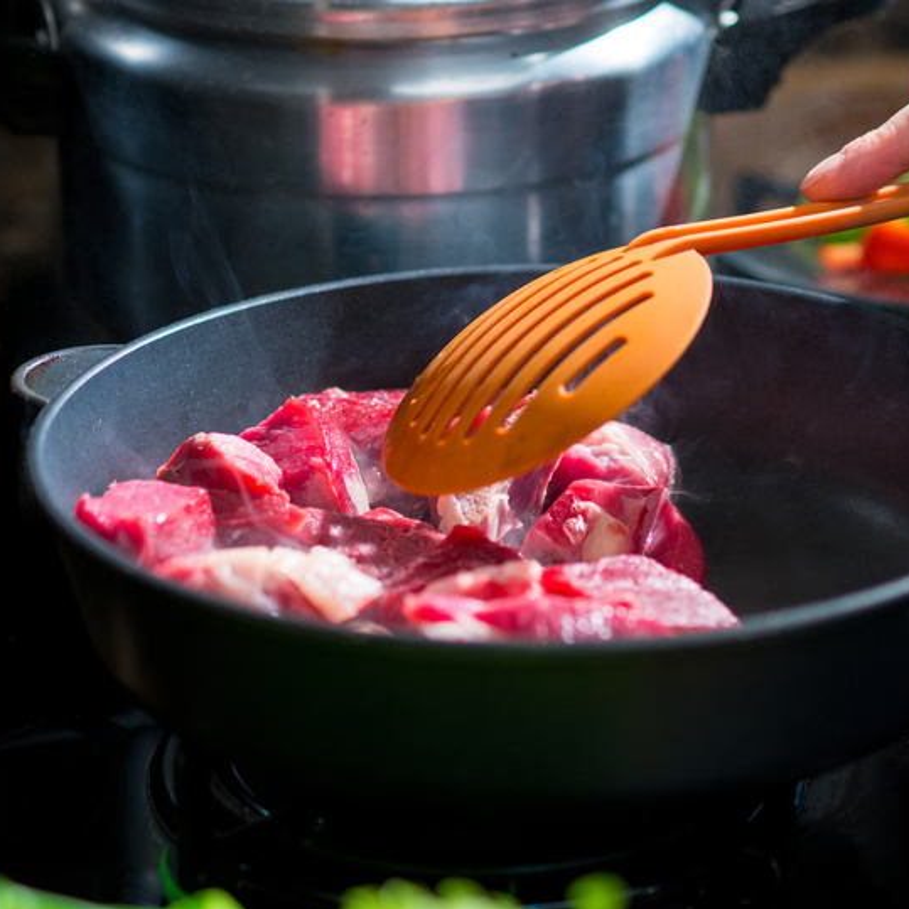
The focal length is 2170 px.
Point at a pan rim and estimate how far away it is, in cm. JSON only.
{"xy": [626, 645], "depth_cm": 47.2}
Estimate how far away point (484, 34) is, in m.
0.692
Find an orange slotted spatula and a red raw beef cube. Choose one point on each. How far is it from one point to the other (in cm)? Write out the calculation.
Orange slotted spatula: at (613, 334), depth ≈ 57.3 cm
Red raw beef cube: at (565, 602), depth ≈ 52.3 cm
Gap in the image plane ≈ 6.9 cm
Depth gap = 57.3 − 52.3 = 5.0 cm
Distance = √(gap in the image plane² + depth gap²) = √(6.9² + 5.0²) = 8.5 cm
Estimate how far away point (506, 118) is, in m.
0.693
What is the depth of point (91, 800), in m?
0.574
